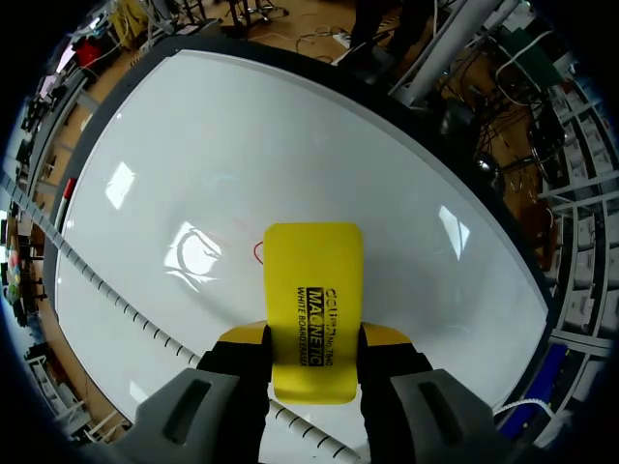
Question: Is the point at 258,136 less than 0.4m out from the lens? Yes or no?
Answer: yes

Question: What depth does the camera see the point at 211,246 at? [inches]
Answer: 6.1

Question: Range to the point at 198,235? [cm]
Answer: 15.5

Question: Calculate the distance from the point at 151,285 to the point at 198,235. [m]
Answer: 0.078

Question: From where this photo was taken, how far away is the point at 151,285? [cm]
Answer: 14.8

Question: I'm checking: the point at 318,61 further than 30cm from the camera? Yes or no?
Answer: no

